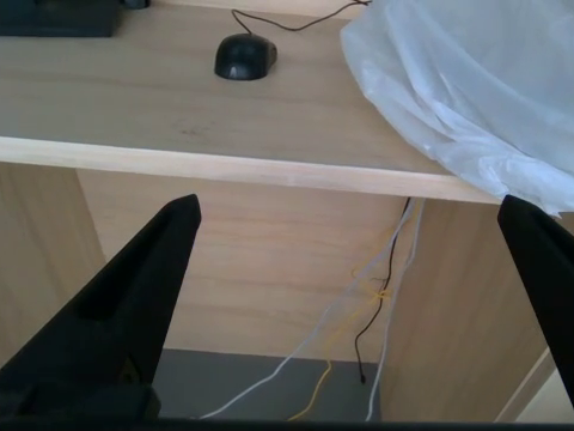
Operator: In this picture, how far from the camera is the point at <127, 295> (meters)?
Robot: About 0.089 meters.
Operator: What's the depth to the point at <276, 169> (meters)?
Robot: Maybe 0.243 meters.
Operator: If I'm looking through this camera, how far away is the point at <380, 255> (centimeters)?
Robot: 85.6 centimeters.
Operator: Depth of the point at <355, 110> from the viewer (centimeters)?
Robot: Close to 31.6 centimeters.
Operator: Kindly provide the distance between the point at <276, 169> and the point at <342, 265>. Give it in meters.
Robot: That's roughly 0.686 meters.
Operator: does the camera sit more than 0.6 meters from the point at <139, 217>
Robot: yes
